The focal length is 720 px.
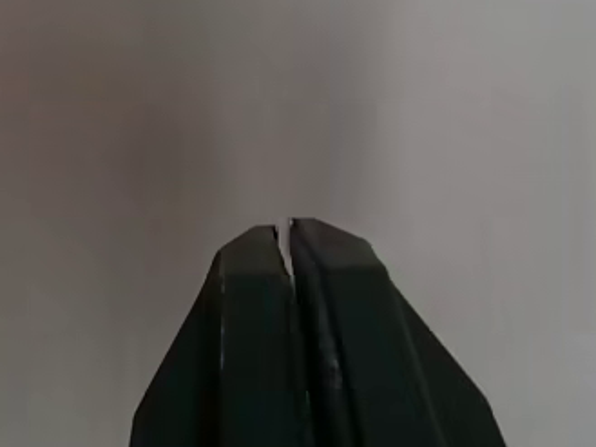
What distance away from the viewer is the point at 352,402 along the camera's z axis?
62mm

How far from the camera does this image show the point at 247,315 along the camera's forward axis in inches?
2.80

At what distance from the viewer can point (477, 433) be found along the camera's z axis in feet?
0.209

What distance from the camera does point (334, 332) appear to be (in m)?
0.068

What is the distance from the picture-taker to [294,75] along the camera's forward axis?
0.134 metres

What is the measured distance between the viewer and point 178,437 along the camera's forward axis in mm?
63

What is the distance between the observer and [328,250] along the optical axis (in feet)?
0.253
